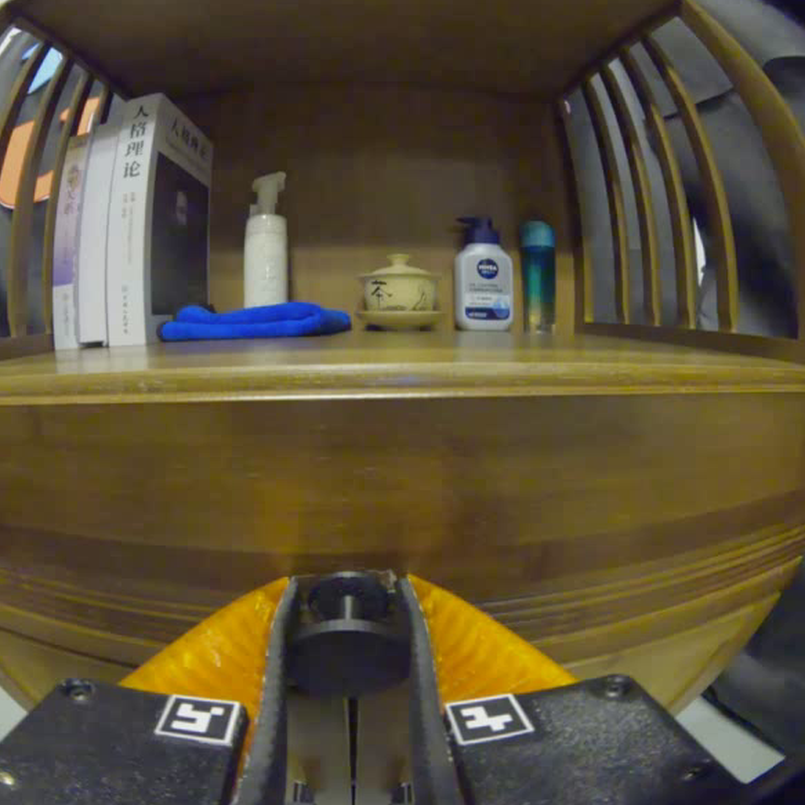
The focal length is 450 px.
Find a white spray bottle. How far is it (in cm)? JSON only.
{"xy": [264, 243], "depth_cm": 40.7}
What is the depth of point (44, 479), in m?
0.131
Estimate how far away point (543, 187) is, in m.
0.427
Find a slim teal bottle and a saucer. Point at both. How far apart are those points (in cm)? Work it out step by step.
Slim teal bottle: pixel (537, 275), depth ~ 44.1 cm
Saucer: pixel (401, 322), depth ~ 39.8 cm
Difference across the image ~ 17.8 cm
Depth difference = 44.1 - 39.8 = 4.3 cm
Straight-line distance = sqrt(difference across the image**2 + depth difference**2) = sqrt(17.8**2 + 4.3**2) = 18.3 cm
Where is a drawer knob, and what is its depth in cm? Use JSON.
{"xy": [347, 639], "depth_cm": 9.9}
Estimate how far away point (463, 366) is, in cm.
12.5
